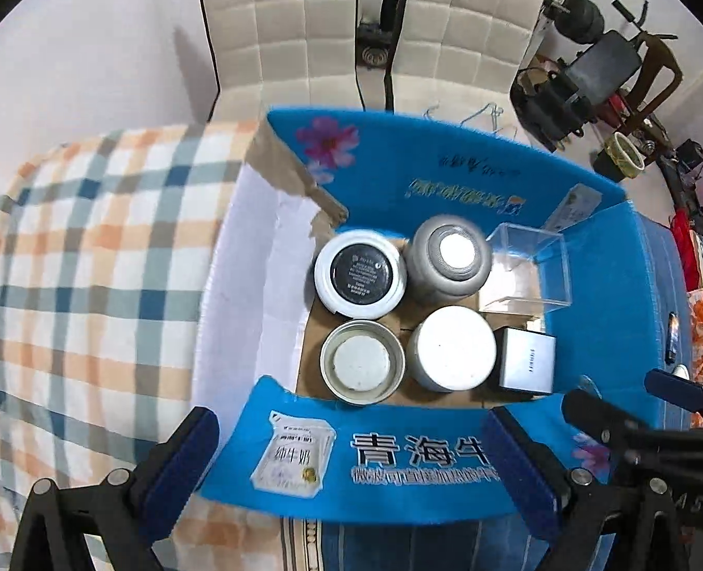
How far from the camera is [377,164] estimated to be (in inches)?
9.43

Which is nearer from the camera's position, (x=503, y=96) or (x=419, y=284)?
(x=419, y=284)

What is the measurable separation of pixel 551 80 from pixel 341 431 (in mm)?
1829

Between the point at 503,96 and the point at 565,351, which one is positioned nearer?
the point at 565,351

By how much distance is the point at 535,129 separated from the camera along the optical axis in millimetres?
1357

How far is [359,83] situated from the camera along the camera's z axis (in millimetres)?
866

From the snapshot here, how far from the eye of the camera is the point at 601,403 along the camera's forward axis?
10.8 cm

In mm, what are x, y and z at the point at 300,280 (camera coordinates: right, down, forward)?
(-43, -4, 263)

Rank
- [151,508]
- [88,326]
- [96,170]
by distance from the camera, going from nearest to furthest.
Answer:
1. [151,508]
2. [88,326]
3. [96,170]

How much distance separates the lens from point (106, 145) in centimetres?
31.7

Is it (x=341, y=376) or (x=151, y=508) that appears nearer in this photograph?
(x=151, y=508)

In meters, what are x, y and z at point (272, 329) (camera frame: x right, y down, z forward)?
(-0.062, 0.034, 0.243)

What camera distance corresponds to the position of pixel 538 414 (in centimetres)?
23.4

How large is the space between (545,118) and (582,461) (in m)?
1.695

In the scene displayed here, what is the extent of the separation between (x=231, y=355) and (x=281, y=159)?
148 mm

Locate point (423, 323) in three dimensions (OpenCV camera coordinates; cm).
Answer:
(5.6, 2.9, 24.1)

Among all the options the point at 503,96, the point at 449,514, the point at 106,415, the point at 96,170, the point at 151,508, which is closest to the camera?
the point at 151,508

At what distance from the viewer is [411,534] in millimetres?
220

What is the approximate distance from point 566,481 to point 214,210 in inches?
13.28

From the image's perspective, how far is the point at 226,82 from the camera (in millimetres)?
757

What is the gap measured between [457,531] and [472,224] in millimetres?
283

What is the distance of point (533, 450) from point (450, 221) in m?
0.199

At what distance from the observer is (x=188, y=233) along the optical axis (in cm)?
29.0
